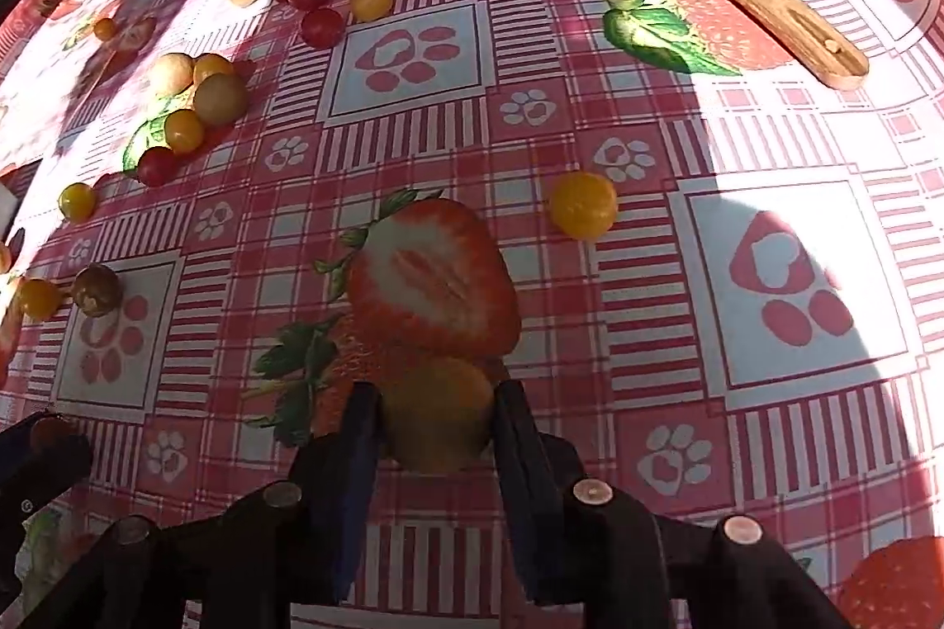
Input: If you index the photo as a matrix with rows counted from the top, does the yellow-orange fruit @ 438,412 sit in a later row than the yellow tomato @ 581,204?
Output: Yes.
Input: Someone meant to say 'the left one' of the yellow-orange fruit @ 438,412 and the yellow tomato @ 581,204, as the camera sees them, but said 'the right one' by mistake. Which did they intend, the yellow tomato @ 581,204 or the yellow-orange fruit @ 438,412?
Output: The yellow-orange fruit.
Input: Tapping the yellow-orange fruit @ 438,412 on its right side as the camera sees it: will that move the yellow-orange fruit @ 438,412 away from the yellow tomato @ 581,204?
Output: Yes.
